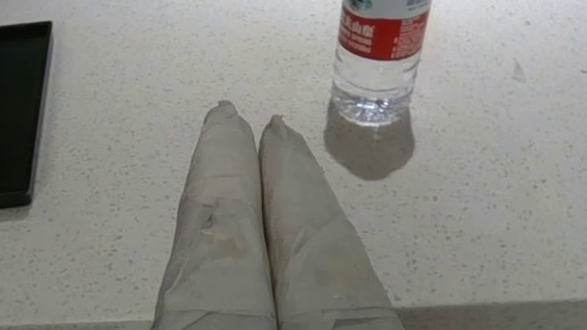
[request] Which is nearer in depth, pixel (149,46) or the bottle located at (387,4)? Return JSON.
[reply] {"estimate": "bottle located at (387,4)"}
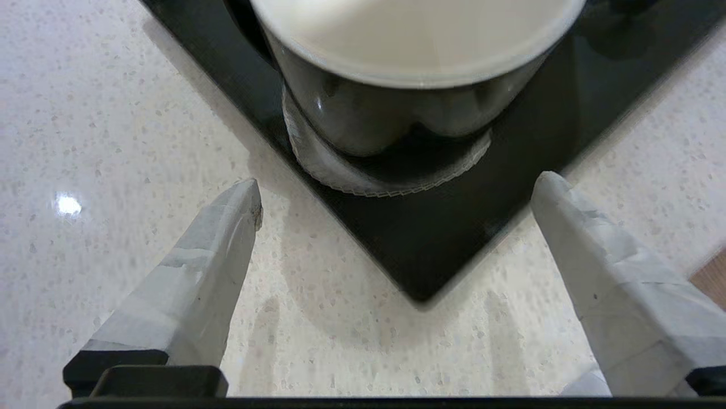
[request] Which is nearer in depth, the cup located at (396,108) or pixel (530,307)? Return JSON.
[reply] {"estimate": "cup located at (396,108)"}
